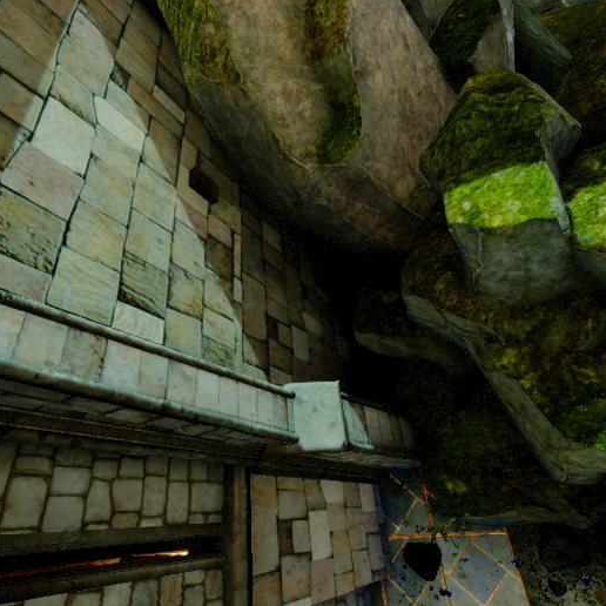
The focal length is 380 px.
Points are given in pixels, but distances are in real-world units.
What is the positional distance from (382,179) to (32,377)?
4378 millimetres

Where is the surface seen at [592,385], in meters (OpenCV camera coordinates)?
(3.03, 0.88, 4.17)

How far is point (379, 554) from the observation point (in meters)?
6.60

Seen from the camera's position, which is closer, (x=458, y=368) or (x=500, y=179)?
(x=500, y=179)

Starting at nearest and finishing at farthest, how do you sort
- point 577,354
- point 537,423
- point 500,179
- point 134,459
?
point 134,459
point 500,179
point 577,354
point 537,423

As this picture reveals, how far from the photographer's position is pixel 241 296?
5.73m

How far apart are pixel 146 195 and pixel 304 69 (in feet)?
8.27

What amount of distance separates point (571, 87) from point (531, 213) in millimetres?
4183

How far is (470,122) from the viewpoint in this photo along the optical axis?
3.98 metres

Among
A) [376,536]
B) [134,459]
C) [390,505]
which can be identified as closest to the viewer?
[134,459]

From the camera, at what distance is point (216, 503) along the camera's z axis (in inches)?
158

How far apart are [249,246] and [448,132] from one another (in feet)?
11.4

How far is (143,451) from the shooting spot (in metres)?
3.17

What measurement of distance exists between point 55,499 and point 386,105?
5455mm

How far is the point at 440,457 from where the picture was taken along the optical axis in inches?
231

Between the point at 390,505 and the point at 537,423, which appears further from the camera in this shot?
the point at 390,505

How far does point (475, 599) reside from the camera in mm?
6087

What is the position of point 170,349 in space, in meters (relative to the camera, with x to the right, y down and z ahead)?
(-1.15, 0.40, 3.16)

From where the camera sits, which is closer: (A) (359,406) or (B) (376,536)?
(A) (359,406)

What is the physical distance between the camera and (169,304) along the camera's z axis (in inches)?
172

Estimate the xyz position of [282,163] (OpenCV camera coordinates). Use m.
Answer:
(-0.28, -1.79, 4.85)

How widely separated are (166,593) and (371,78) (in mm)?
5894

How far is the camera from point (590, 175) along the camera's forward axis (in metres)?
3.71
